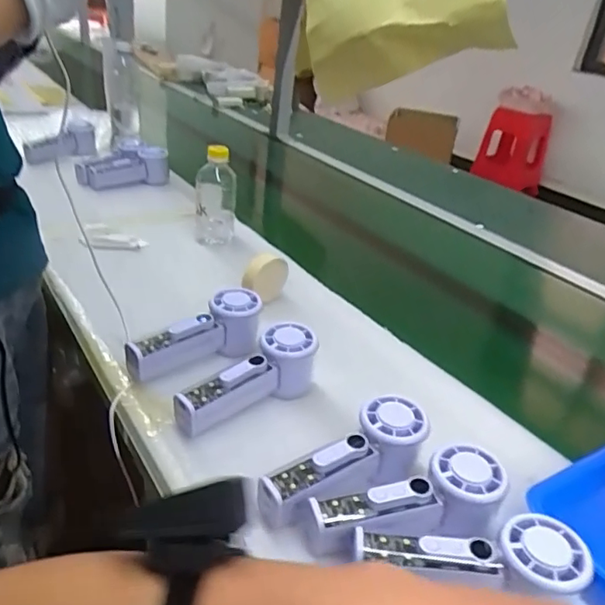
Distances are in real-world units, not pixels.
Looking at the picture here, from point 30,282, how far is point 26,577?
374 millimetres

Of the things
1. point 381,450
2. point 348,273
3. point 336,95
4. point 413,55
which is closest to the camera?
point 381,450

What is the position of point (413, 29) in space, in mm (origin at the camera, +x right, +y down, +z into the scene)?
(96, -237, 478)

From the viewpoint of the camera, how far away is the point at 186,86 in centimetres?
238.0

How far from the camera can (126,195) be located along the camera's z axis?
99.9cm

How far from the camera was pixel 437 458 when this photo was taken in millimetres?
430

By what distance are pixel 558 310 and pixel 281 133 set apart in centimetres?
84.7

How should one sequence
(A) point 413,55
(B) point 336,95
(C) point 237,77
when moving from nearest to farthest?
(A) point 413,55
(B) point 336,95
(C) point 237,77

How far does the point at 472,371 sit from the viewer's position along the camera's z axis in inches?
36.77

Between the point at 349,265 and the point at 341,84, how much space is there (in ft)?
1.99

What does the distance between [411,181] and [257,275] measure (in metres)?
0.92

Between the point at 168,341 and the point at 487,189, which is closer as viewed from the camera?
the point at 168,341

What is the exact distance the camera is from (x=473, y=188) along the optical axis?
139.9 centimetres

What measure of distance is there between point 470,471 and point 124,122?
3.452 feet

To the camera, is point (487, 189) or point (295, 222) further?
point (487, 189)

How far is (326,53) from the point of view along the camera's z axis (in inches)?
22.48

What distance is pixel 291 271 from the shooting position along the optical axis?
0.80 m

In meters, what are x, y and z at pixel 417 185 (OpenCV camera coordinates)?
(0.306, -0.310, 1.463)

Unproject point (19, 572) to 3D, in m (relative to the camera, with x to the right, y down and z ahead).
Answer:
(-0.156, 0.148, 0.303)

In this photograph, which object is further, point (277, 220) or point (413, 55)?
point (277, 220)

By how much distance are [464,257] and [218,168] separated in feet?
1.91

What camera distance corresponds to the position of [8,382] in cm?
59.4

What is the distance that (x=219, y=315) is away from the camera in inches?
22.92
